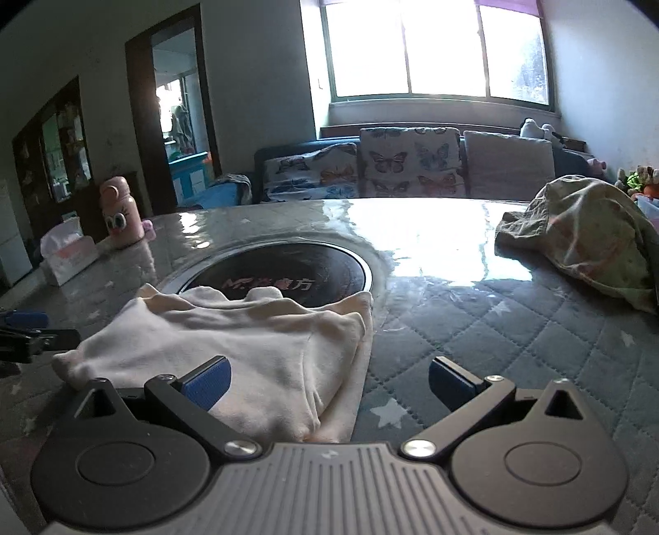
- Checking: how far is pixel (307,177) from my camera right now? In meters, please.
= 1.742
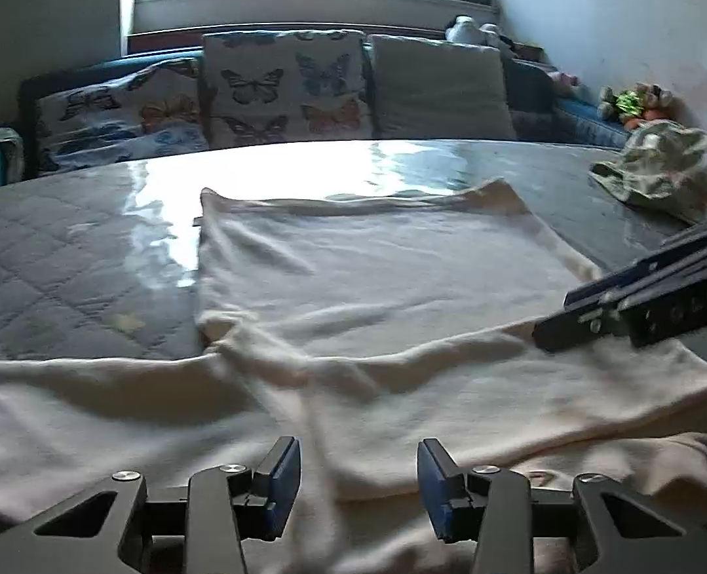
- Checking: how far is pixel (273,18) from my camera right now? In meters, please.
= 2.215
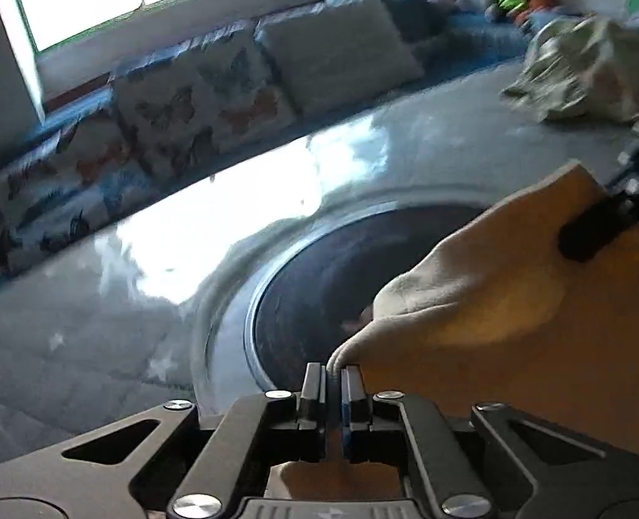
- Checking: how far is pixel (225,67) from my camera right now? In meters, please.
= 1.623
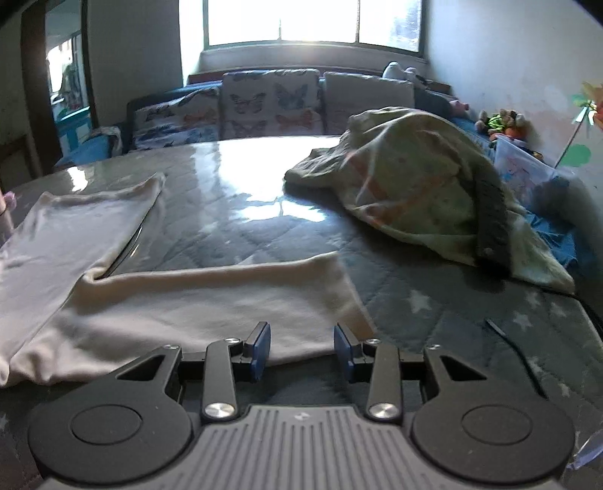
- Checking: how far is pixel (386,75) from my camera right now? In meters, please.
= 1.576
